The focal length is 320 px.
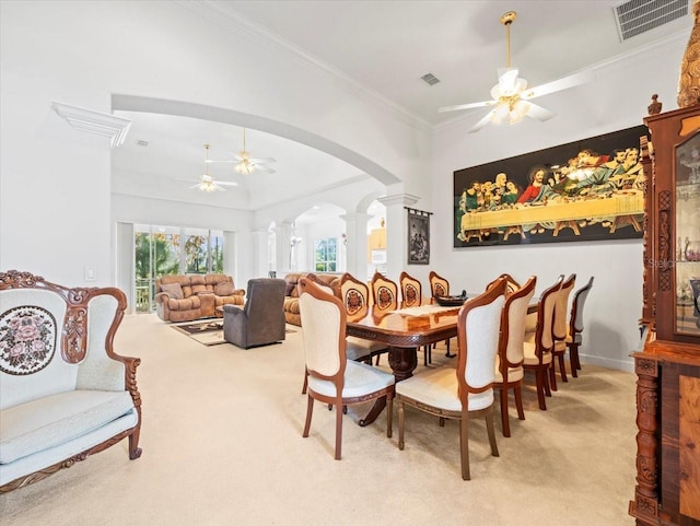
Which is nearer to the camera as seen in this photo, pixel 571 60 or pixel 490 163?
pixel 571 60

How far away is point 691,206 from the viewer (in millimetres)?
1373

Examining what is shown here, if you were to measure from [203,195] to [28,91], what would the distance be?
23.4ft

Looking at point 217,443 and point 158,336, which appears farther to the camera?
point 158,336

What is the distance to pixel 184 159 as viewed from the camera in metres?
7.50

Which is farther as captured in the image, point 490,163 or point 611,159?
point 490,163

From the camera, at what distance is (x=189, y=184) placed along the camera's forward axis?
8.64 m

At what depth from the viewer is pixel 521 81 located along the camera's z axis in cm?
295

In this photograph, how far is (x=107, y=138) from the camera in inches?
95.1

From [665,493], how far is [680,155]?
4.50 feet

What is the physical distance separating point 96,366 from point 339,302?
1603 mm

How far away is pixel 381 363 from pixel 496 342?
2.23 metres

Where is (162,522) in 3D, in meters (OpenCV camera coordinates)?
(-0.87, 1.20, 1.50)

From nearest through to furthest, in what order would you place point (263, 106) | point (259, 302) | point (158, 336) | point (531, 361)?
point (531, 361) < point (263, 106) < point (259, 302) < point (158, 336)

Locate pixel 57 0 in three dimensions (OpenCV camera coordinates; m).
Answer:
(-2.03, -1.82, 2.24)

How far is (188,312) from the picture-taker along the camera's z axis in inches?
274

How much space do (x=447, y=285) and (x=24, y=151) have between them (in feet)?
14.3

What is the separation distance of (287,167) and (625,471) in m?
7.65

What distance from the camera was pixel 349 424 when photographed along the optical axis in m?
2.42

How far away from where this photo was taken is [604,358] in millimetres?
3801

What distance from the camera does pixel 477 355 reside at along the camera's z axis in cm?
182

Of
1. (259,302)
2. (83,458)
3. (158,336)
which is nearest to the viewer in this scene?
(83,458)

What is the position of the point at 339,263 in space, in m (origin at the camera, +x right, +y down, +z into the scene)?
(-0.39, 0.00, 12.20)
